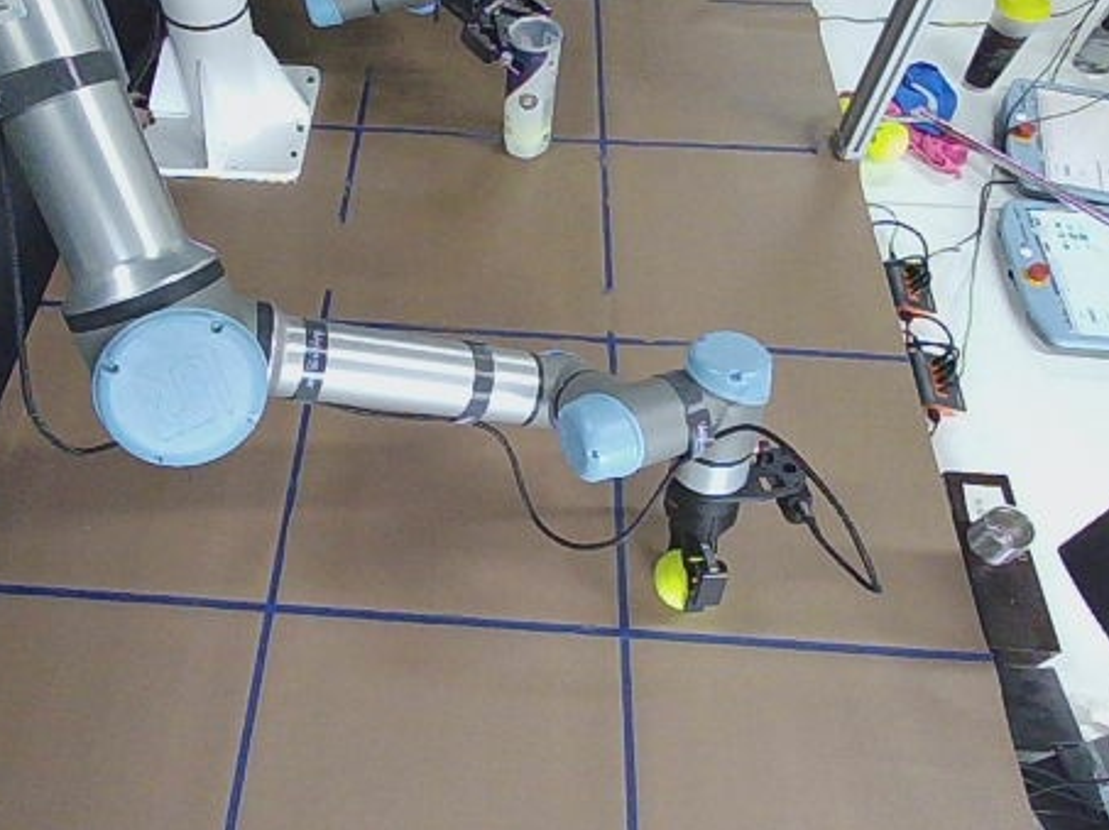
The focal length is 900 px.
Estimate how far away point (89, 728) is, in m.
0.952
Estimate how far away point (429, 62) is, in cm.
158.3
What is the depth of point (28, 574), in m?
1.046
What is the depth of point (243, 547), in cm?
106.5
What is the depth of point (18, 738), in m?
0.943
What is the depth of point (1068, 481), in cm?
122.6
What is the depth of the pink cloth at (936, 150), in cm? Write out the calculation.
Actual span ≈ 11.0 cm
Opposite edges: (908, 136), (965, 164)
Span in the image = √((965 − 908)² + (164 − 136)²) = 64 px
Depth = focal length × actual span / span in the image = 900 × 11.0 / 64 = 154.7 cm
